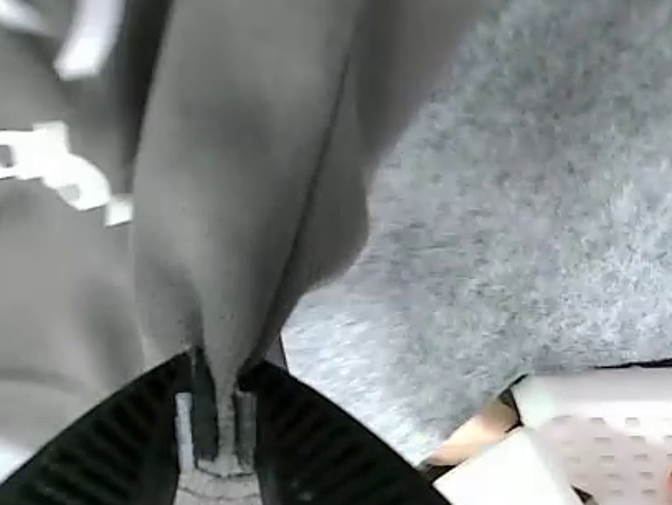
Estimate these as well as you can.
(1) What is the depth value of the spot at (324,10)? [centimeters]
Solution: 14.9
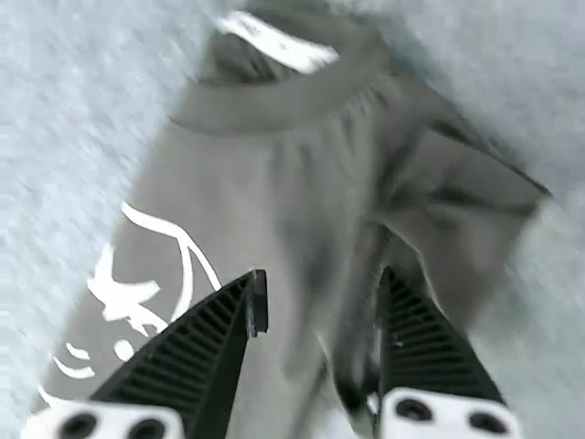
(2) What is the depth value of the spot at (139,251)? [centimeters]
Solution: 21.7
